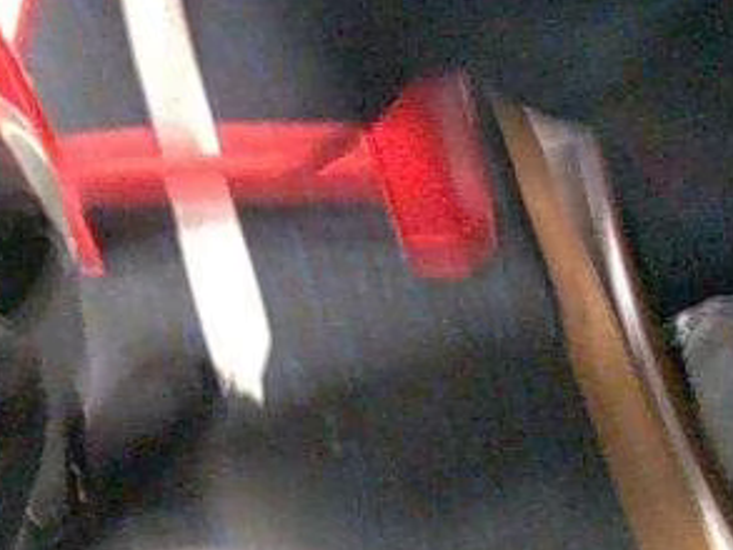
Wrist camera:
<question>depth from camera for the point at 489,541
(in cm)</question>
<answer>About 67.7 centimetres.</answer>
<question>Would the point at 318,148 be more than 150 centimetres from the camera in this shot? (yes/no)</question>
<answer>No.</answer>
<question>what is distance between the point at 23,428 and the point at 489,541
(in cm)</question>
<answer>About 62.5 centimetres.</answer>
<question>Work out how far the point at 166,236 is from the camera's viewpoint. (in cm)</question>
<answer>About 75.4 centimetres.</answer>
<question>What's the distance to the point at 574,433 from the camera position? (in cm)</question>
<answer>About 69.1 centimetres.</answer>
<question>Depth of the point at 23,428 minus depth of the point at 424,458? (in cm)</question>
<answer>About -61.4 centimetres.</answer>
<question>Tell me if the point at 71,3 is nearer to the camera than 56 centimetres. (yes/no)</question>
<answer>No.</answer>
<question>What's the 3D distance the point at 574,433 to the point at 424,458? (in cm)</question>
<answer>About 10.1 centimetres.</answer>
